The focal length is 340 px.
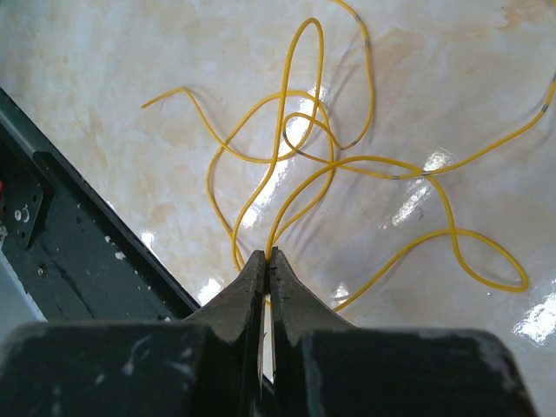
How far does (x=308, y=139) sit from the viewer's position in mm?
174

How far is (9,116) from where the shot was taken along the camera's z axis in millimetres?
332

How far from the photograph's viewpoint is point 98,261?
10.40 inches

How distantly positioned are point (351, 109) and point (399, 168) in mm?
36

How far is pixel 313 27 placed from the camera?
169 mm

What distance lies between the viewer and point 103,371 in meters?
0.031

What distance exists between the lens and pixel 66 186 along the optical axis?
0.284 m

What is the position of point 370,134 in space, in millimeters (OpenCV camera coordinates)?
(43, -36, 158)

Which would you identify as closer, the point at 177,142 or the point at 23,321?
the point at 177,142

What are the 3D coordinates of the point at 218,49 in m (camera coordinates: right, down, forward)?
(-0.035, -0.095, 0.199)

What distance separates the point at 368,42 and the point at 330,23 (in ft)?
0.075

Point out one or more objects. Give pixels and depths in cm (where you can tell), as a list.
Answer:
- yellow cables (295,148)
- black base rail (70,251): 28.1 cm

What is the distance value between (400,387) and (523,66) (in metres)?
0.146

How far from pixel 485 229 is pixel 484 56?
0.227ft

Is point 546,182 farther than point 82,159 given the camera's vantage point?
No

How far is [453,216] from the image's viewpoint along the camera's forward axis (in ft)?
0.469

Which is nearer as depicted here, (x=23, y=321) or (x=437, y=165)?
(x=437, y=165)

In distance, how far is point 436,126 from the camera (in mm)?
144
